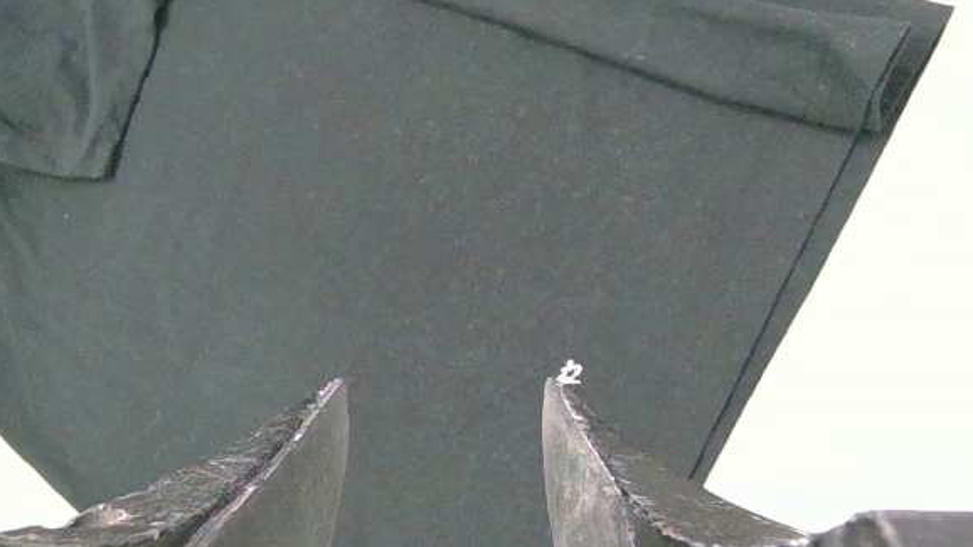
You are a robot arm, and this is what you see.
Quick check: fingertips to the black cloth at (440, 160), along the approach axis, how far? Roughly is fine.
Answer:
About 20 cm along the axis.
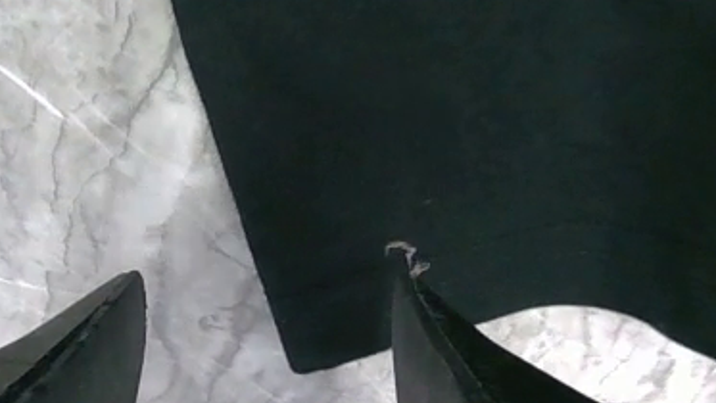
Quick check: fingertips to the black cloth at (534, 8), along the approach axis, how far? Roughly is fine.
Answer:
About 3 cm along the axis.
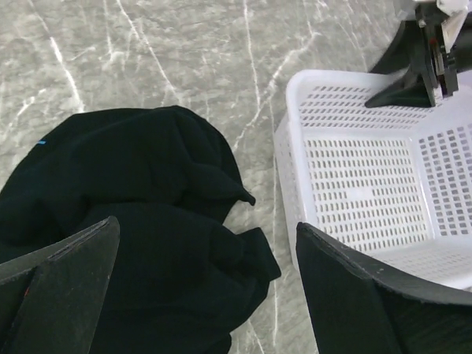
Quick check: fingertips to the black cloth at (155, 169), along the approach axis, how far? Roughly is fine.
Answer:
About 12 cm along the axis.
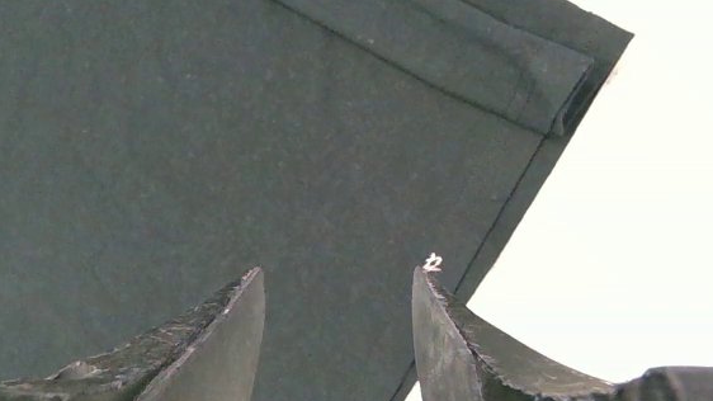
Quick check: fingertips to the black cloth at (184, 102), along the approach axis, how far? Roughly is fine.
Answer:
About 15 cm along the axis.
